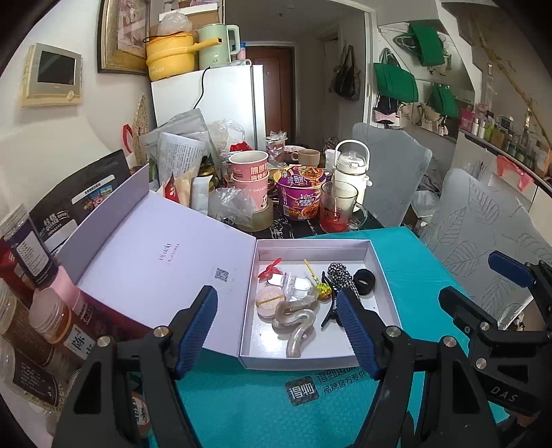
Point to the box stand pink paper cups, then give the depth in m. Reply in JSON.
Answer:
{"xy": [249, 179], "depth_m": 0.443}

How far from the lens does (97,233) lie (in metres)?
0.202

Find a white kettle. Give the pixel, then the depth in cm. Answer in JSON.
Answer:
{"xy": [351, 169], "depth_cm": 49.1}

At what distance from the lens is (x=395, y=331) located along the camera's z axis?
0.068 meters

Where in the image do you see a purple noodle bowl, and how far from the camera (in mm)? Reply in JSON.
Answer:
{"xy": [301, 196], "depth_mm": 498}

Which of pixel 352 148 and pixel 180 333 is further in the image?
pixel 352 148

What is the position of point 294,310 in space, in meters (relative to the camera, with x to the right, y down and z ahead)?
(0.029, 0.115, 0.301)

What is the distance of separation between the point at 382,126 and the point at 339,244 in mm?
1790

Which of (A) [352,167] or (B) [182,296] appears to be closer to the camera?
(B) [182,296]

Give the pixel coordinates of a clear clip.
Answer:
(294, 282)

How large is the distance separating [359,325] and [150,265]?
0.856 feet

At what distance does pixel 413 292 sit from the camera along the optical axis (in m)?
0.340

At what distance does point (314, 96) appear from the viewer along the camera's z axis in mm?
2725

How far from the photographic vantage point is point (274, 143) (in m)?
0.750

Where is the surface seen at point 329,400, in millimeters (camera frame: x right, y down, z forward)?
(75, 227, 214)

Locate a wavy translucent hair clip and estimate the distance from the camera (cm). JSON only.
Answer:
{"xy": [296, 320], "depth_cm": 28.8}

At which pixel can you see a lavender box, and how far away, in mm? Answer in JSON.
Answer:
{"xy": [312, 360], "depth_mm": 226}

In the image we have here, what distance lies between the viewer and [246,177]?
1.444ft

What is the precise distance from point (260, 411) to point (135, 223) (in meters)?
0.326

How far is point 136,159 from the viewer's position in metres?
0.445

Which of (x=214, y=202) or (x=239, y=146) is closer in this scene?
(x=214, y=202)

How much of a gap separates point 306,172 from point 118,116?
0.694 m

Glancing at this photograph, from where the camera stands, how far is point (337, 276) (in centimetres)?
36.3
